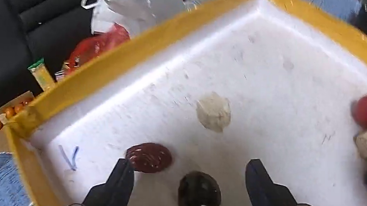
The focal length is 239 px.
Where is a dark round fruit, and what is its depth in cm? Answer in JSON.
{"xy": [199, 194], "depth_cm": 12.4}
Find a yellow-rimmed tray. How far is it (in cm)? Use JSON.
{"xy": [99, 72], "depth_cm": 15.9}
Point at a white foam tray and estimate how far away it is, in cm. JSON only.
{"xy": [269, 72], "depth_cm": 21.8}
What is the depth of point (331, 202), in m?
0.140
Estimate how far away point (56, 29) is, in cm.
65.4
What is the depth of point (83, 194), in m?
0.134
